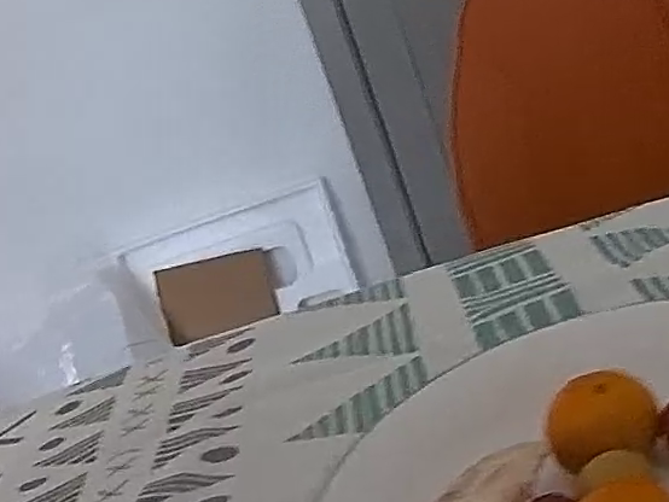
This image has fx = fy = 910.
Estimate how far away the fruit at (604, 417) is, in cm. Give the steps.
Real size ≈ 4.0 cm
Edges: (546, 432), (655, 404)
Size in pixels = √((655 − 546)² + (432 − 404)²) = 113 px
Distance from the camera = focal length × real size ÷ size in pixels = 910 × 4.0 ÷ 113 = 32.2 cm
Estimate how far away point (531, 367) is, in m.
0.36
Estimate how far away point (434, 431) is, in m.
0.34
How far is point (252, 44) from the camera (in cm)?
167.1
